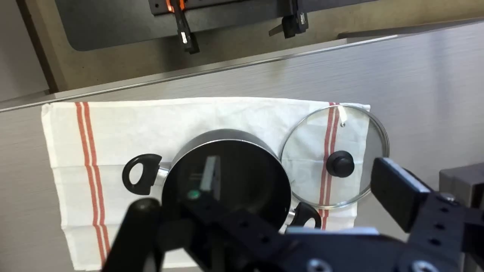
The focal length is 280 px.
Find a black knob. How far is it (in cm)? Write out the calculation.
Location: (341, 164)
Opposite edges: (325, 164), (354, 164)
Size in pixels = 354 - 325 = 29 px
Physical size ≈ 6.2 cm
Distance from the camera = focal length × physical size / size in pixels = 280 × 6.2 / 29 = 59.9 cm
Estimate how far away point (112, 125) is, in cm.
57.9
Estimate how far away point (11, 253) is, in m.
0.653
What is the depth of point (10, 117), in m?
0.559
